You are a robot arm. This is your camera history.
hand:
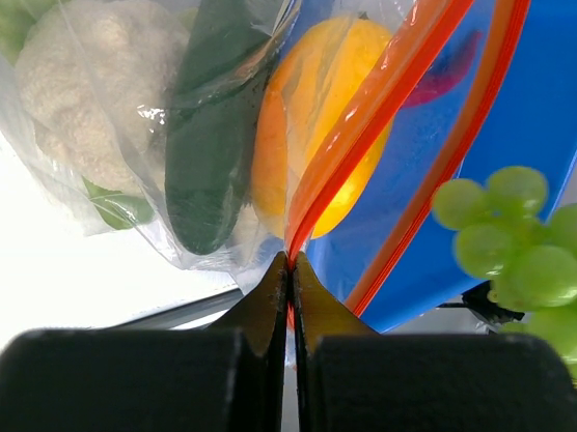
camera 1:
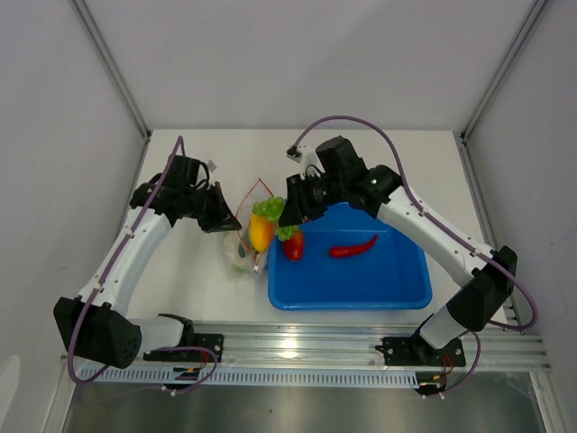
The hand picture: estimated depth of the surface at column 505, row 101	49.0 cm
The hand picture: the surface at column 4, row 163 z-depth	25.3 cm
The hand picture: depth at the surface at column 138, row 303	36.2 cm
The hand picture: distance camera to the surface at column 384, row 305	35.8 cm
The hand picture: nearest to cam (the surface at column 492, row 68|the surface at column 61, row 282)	the surface at column 492, row 68
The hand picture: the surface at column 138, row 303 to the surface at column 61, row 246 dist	9.2 cm
